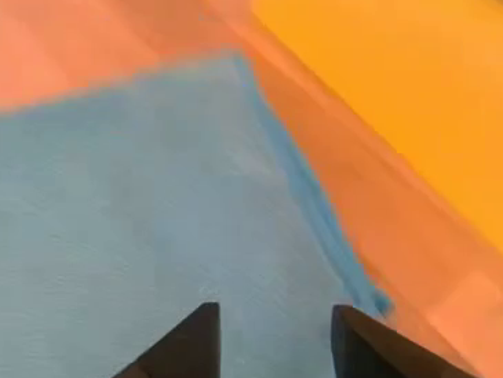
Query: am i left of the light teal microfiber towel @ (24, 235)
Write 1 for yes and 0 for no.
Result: 0
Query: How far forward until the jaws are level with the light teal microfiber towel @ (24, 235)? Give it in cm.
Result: About 6.5 centimeters.
